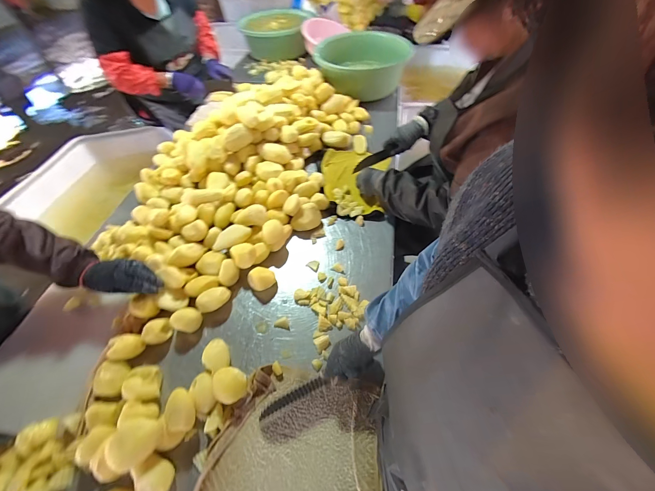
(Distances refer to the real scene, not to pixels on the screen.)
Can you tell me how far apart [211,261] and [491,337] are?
0.667 metres

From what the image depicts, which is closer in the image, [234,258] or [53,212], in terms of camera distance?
[234,258]

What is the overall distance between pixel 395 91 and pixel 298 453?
1.380 meters

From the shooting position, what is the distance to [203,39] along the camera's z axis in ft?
4.354

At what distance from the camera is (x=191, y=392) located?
556mm

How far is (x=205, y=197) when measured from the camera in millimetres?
827

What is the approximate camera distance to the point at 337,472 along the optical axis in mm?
495

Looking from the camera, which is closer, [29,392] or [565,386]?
[565,386]

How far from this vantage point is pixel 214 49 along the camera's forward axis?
53.14 inches

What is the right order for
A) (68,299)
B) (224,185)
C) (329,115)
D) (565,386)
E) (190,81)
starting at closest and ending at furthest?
(565,386) < (68,299) < (224,185) < (329,115) < (190,81)

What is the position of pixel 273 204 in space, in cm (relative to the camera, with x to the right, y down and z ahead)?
(-15.7, -12.1, 83.1)

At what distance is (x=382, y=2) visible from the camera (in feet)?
6.706

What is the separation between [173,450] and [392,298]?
19.49 inches

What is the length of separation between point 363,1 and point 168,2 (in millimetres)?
1463

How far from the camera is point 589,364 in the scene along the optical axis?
0.555 ft

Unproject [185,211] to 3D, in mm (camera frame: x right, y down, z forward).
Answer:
(-408, -97, 815)

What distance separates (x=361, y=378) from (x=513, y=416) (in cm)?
42.4

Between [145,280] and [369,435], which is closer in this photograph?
[369,435]

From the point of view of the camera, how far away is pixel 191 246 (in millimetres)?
746

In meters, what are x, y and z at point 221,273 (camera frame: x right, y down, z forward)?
(-0.263, 0.069, 0.704)

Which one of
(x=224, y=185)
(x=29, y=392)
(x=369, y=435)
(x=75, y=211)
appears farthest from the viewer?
(x=75, y=211)

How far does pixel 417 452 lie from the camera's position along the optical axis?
0.821 ft

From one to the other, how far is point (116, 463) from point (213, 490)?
0.164 m
